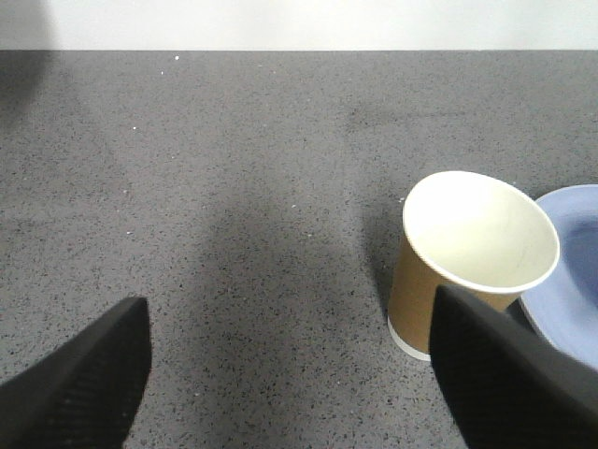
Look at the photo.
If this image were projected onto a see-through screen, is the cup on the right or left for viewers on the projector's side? Right
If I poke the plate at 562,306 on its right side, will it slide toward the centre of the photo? Yes
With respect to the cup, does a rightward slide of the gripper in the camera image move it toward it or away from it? Toward it
